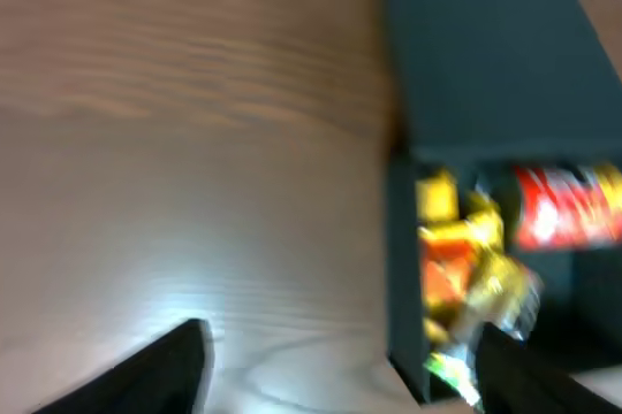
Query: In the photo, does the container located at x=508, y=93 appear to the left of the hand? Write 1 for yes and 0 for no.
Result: 0
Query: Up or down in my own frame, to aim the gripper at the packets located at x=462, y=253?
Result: Down.
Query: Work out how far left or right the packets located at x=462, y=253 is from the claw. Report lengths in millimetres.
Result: Right by 103 millimetres.
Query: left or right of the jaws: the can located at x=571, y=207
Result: Right.
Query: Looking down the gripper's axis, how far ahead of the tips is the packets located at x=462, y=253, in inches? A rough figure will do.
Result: About 7 inches.
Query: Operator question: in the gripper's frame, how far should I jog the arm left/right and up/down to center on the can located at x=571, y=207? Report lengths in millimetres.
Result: Right by 186 millimetres and down by 58 millimetres.
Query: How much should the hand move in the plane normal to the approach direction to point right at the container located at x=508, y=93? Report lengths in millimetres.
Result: Right by 131 millimetres and up by 25 millimetres.
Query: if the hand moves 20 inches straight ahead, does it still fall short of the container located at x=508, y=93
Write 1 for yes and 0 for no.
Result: 0
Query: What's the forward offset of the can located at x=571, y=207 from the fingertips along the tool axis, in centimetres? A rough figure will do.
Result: About 19 centimetres.
